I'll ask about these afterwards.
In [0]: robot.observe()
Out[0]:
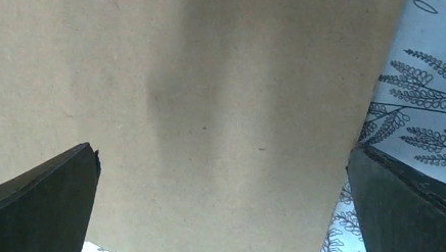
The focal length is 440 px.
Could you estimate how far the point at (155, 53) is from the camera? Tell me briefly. Looks like 17.8 cm.
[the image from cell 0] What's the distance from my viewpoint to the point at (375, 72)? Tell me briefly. The point at (375, 72) sits about 13.9 cm away.
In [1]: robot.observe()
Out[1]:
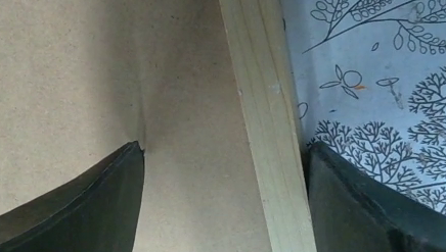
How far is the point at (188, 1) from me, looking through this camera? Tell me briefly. The depth is 13.7 cm.
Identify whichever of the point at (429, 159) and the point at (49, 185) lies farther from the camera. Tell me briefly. The point at (49, 185) sits farther back.
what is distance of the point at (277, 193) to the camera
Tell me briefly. 15.8 cm or so.
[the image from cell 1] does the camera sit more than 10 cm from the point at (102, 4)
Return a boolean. true
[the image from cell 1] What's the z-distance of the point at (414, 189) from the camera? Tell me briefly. About 15.1 cm from the camera.
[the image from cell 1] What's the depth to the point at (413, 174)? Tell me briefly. I'd estimate 14.9 cm.
